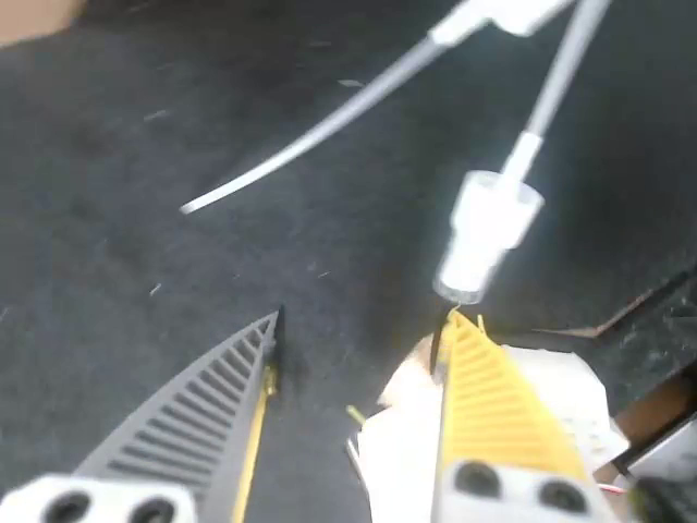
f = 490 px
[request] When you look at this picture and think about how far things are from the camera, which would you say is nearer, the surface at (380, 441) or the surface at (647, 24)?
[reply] the surface at (647, 24)
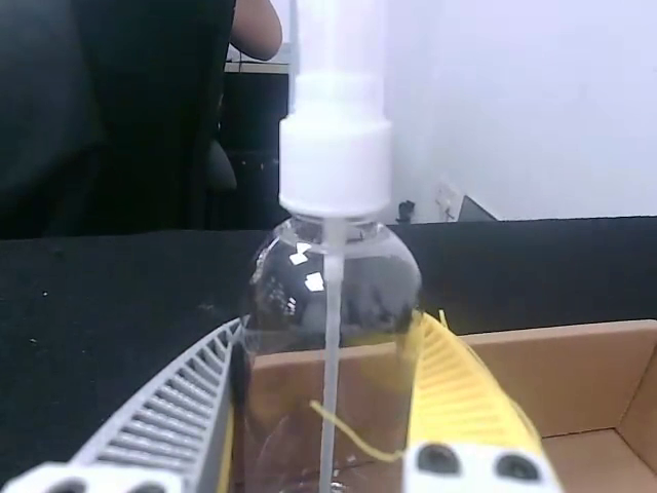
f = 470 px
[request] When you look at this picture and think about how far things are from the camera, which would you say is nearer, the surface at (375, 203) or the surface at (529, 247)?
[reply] the surface at (375, 203)
